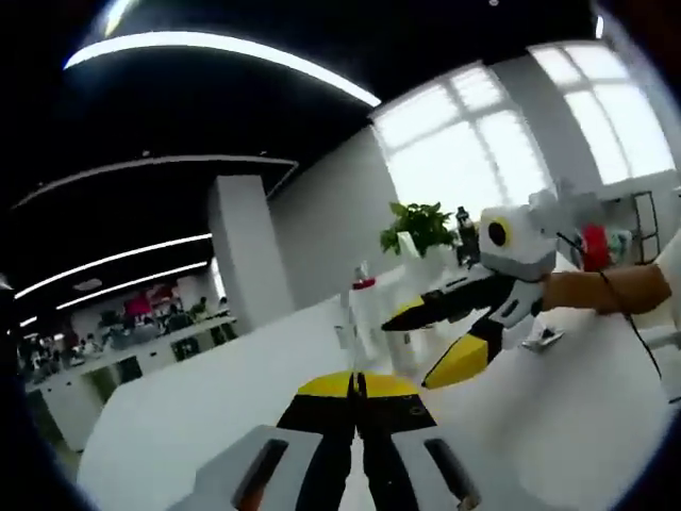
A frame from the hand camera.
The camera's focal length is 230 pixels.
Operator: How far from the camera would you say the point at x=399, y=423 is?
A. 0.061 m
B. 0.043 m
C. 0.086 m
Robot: A
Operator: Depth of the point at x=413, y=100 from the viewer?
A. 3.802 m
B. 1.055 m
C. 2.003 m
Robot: C
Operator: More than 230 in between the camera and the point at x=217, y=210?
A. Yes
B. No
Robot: B
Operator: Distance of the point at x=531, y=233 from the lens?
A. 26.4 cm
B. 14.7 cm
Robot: B
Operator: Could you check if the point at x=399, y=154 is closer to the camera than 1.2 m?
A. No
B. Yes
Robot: A
